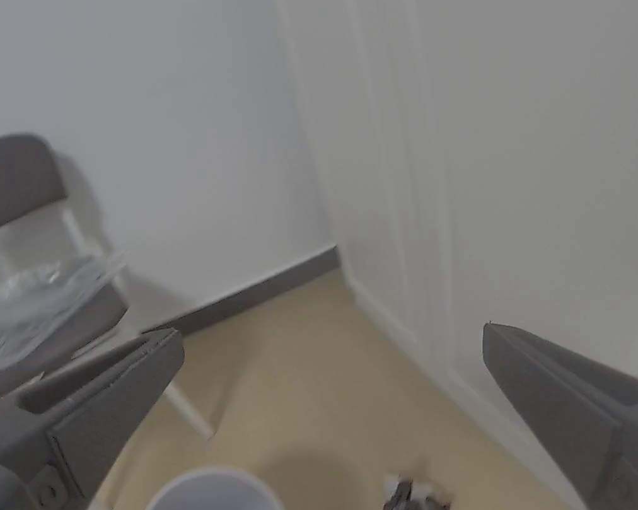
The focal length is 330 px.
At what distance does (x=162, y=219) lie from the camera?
2.973 feet

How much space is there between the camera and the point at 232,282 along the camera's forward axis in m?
1.095

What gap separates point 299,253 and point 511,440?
0.832 metres

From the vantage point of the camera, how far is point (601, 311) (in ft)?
0.853

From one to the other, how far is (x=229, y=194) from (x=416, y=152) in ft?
2.234

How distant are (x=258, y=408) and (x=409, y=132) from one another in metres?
0.756

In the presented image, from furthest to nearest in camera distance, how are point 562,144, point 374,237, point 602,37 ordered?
1. point 374,237
2. point 562,144
3. point 602,37

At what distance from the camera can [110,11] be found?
59.2cm

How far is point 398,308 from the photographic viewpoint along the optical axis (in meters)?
0.730

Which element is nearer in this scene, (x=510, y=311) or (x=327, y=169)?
(x=510, y=311)

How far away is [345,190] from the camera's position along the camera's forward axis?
698mm

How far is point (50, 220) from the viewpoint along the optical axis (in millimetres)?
770

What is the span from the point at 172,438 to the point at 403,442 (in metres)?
0.565

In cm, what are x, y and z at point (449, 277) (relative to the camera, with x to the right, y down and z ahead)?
(19.7, 4.0, 48.3)

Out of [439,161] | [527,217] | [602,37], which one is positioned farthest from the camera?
[439,161]

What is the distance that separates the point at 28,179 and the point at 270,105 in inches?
27.08

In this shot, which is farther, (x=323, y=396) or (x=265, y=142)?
(x=265, y=142)

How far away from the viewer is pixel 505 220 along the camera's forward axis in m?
0.329

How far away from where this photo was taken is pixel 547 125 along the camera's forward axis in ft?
0.743

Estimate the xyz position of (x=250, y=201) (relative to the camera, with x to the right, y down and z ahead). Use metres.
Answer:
(-0.213, -0.161, 0.997)

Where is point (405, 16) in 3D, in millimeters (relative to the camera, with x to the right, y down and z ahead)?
(100, -265, 296)

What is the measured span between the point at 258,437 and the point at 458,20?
0.884 m

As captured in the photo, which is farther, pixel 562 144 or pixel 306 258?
pixel 306 258
